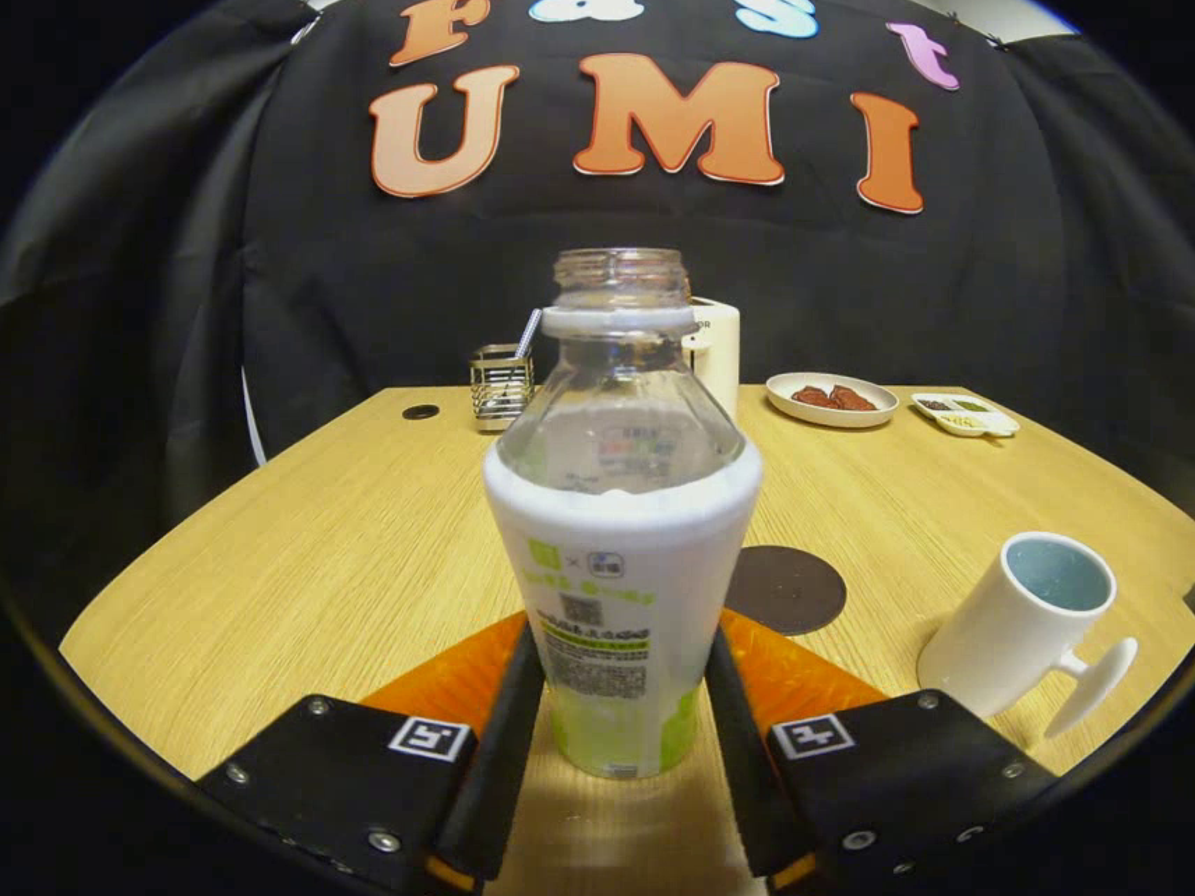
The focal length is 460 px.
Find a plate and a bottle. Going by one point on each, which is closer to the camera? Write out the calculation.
Plate: at (834, 417), depth: about 51.8 cm
Bottle: at (623, 466), depth: about 8.2 cm
Compare the depths: 8.2 < 51.8
Answer: bottle
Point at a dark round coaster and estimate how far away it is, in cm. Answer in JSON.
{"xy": [785, 592], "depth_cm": 25.1}
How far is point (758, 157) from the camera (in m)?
0.619
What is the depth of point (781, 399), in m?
0.561
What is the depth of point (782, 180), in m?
0.639
